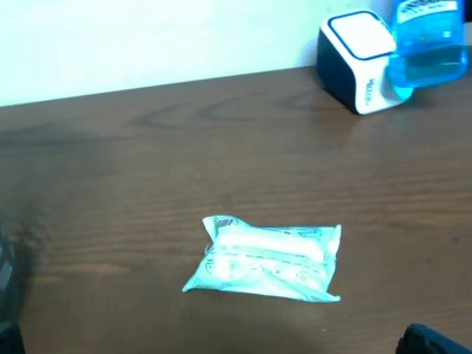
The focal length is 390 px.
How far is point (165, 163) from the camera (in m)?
0.454
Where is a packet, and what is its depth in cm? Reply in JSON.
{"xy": [270, 261], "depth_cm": 31.9}
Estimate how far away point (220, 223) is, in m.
0.351
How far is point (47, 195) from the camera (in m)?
0.430
